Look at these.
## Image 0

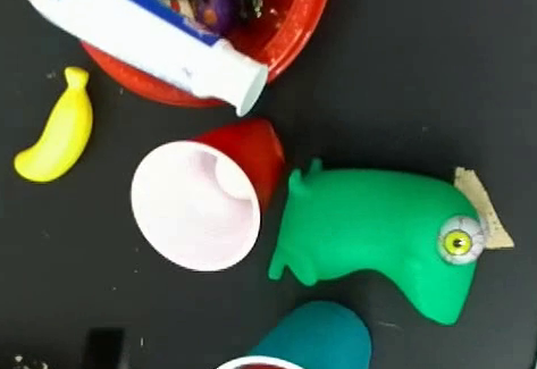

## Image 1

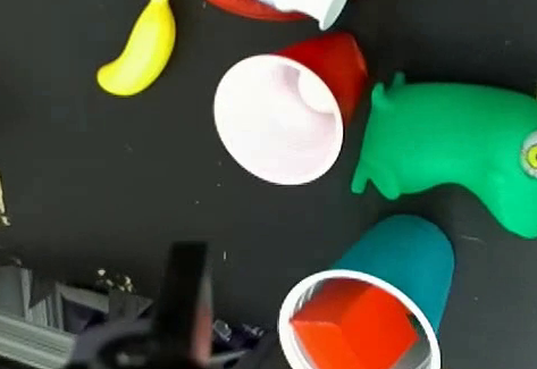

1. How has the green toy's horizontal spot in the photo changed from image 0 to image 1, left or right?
right
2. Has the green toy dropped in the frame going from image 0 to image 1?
no
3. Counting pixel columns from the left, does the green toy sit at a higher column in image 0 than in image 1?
no
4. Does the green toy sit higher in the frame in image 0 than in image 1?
no
